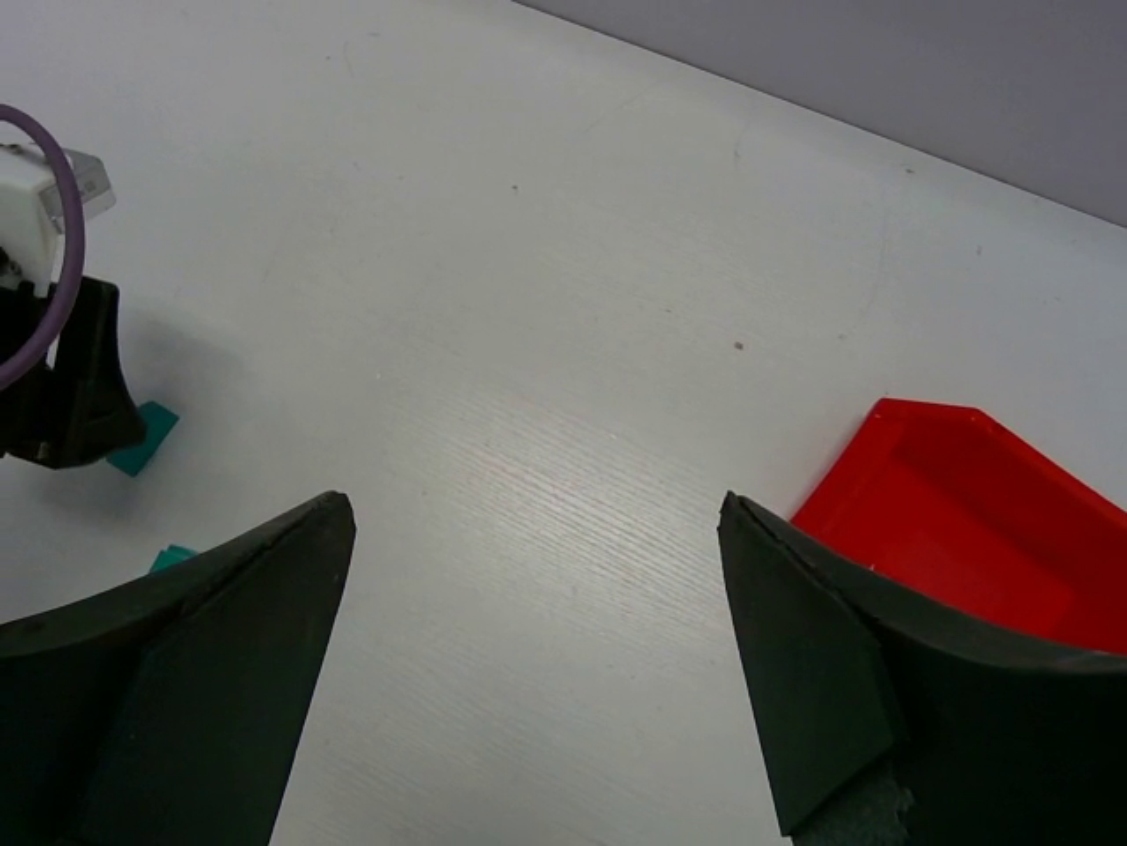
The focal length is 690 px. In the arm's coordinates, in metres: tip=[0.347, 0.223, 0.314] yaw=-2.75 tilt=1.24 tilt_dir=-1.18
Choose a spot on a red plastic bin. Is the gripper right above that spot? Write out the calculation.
Red plastic bin: at (937, 497)
Where the gripper would land: (561, 626)
Gap right in the image ≈ 0.246 m
Gap up in the image ≈ 0.080 m
Image right, in the arm's axes = (cos(yaw), sin(yaw)) = (cos(-2.75), sin(-2.75)) = (-0.924, -0.382)
Image up, in the arm's axes = (-sin(yaw), cos(yaw)) = (0.382, -0.924)
Move = gap right × image right + gap up × image up = 0.246 × (-0.924, -0.382) + 0.080 × (0.382, -0.924) = (-0.197, -0.168) m
Target = tip + move = (0.347, 0.223) + (-0.197, -0.168) = (0.150, 0.055) m
Length of the move = √((-0.197)² + (-0.168)²) = 0.259 m
Lined up (within 0.02 m)? 0.259 ≥ 0.02, so no
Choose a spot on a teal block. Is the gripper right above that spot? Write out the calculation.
Teal block: at (154, 427)
Where the gripper would land: (561, 626)
Gap right in the image ≈ -0.279 m
Gap up in the image ≈ 0.128 m
Image right, in the arm's axes = (cos(yaw), sin(yaw)) = (cos(-2.75), sin(-2.75)) = (-0.924, -0.382)
Image up, in the arm's axes = (-sin(yaw), cos(yaw)) = (0.382, -0.924)
Move = gap right × image right + gap up × image up = -0.279 × (-0.924, -0.382) + 0.128 × (0.382, -0.924) = (0.307, -0.012) m
Target = tip + move = (0.347, 0.223) + (0.307, -0.012) = (0.654, 0.211) m
Length of the move = √(0.307² + (-0.012)²) = 0.307 m
Lined up (within 0.02 m)? 0.307 ≥ 0.02, so no
